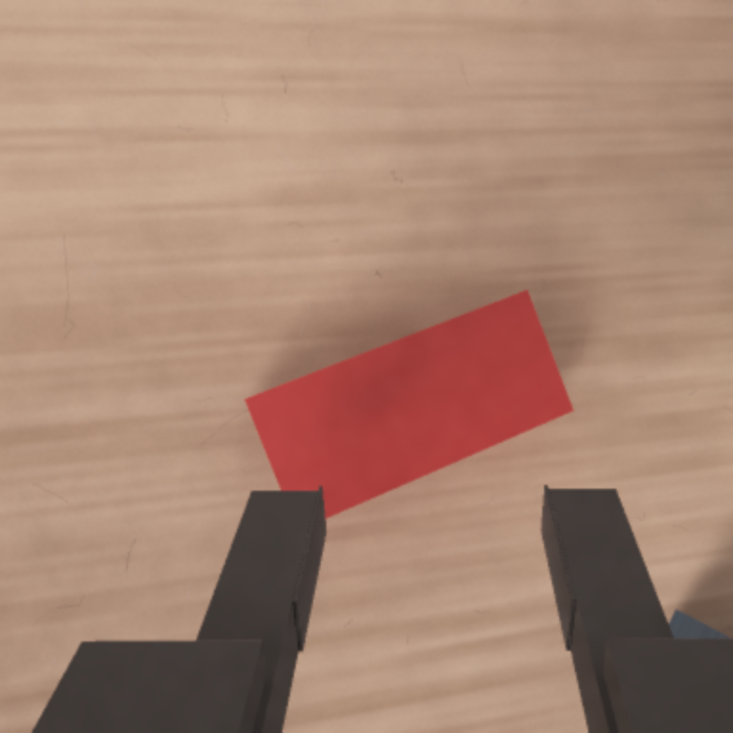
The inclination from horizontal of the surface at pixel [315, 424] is 0 deg.
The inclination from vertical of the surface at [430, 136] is 90 deg.
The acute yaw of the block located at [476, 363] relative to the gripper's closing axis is 21 deg.
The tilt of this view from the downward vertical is 8 deg.
